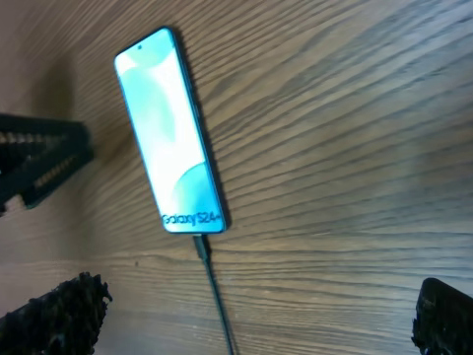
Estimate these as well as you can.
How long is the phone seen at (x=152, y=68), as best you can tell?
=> Around 15.6 centimeters.
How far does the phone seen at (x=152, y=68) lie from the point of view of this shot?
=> Around 24.2 centimeters.
